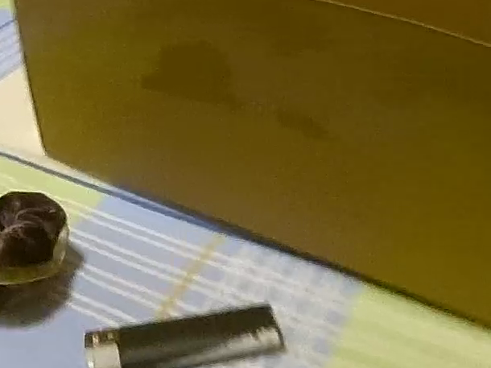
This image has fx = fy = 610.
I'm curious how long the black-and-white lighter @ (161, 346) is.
about 80 mm
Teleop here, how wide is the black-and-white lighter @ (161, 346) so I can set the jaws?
about 21 mm
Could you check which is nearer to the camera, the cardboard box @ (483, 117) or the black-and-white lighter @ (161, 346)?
the cardboard box
